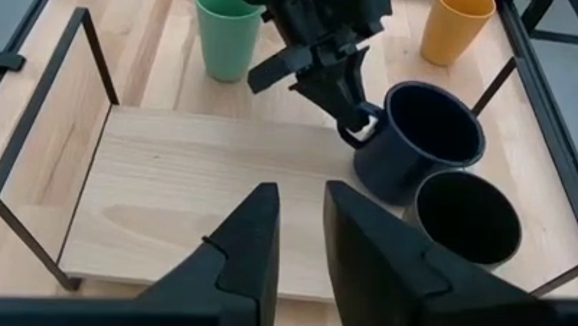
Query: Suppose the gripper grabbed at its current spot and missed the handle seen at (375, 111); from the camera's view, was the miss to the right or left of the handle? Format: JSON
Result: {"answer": "left"}
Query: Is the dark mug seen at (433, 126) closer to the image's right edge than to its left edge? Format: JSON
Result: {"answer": "yes"}
